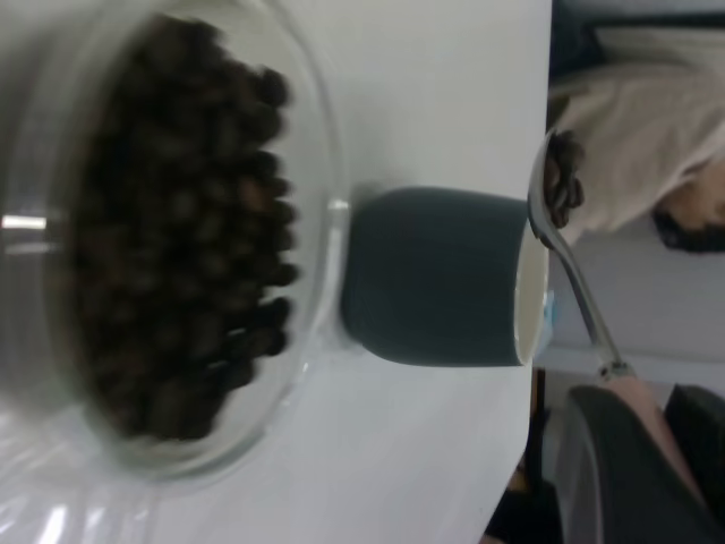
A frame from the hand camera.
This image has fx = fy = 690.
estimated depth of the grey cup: 32.1 cm
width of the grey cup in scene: 8.5 cm
